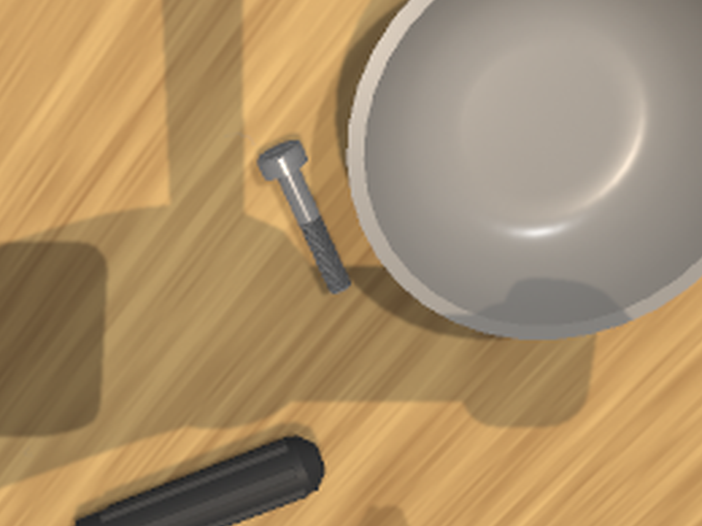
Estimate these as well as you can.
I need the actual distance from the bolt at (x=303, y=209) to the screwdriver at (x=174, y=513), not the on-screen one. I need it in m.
0.073 metres
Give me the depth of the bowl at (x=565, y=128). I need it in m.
0.208 metres
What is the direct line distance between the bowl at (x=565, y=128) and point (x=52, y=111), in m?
0.100 metres
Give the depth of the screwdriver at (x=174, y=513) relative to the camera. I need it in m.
0.221 metres
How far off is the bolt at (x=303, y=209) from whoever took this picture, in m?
0.205 metres
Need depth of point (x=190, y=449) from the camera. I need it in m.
0.231 metres
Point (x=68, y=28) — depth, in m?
0.195 metres
